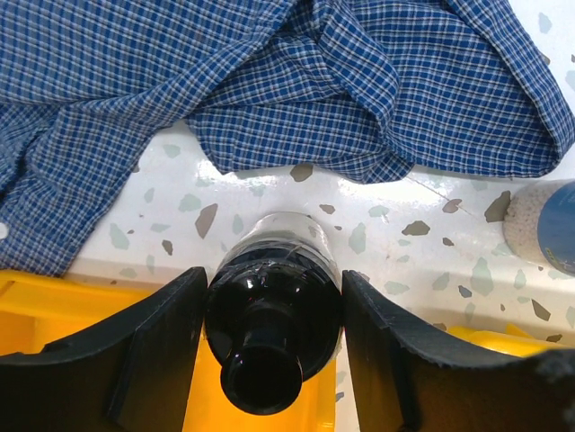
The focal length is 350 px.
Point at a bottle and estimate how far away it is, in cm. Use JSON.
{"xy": [274, 310], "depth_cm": 11.3}
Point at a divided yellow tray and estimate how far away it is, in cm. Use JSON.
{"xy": [42, 310], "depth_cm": 22.8}
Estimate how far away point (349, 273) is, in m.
0.135
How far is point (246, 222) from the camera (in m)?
0.257
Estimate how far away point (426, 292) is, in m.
0.250
